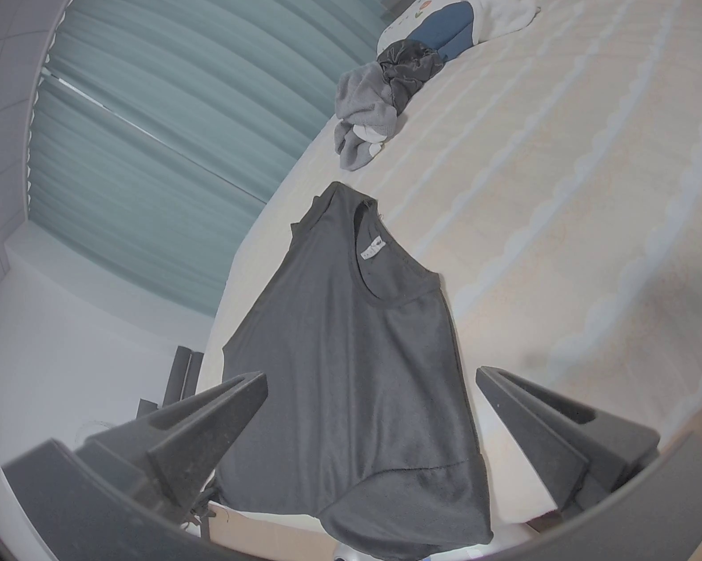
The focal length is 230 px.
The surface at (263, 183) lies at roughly 1.59 m from the camera.
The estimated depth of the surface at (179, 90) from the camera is 1.01 m.
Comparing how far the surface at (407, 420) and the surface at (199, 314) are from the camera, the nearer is the surface at (407, 420).
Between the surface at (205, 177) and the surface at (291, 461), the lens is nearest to the surface at (291, 461).
